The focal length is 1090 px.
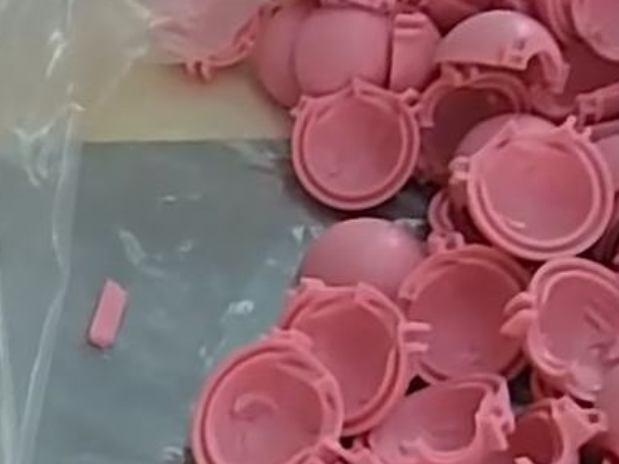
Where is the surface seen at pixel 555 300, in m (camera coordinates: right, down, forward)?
(0.049, 0.014, 0.217)

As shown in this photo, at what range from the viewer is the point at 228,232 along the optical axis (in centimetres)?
25.0

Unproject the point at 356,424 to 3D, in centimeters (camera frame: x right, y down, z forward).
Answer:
(0.9, 3.7, 20.7)

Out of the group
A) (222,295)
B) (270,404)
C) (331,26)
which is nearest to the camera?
(270,404)

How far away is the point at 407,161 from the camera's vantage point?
251mm

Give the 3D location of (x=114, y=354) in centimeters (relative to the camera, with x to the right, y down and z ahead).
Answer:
(-4.0, 2.5, 22.2)

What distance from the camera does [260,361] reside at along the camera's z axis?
0.207 metres

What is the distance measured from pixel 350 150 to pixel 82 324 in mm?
78

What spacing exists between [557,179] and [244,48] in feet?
0.299

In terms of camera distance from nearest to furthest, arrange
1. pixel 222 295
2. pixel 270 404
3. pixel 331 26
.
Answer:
1. pixel 270 404
2. pixel 222 295
3. pixel 331 26

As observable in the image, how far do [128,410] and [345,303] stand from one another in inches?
1.89

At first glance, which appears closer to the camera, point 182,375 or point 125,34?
point 182,375

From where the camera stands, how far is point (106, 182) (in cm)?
25.1

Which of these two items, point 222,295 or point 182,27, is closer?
point 222,295

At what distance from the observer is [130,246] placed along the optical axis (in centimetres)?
24.0

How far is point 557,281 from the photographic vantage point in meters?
0.215

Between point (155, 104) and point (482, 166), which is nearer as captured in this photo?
point (482, 166)

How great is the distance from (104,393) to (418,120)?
0.312ft

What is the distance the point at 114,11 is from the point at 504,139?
9.8cm

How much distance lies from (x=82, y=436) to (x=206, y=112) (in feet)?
0.324

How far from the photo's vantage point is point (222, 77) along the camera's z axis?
284 mm

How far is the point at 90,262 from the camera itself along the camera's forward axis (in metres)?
0.235

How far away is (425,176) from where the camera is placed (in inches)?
10.26
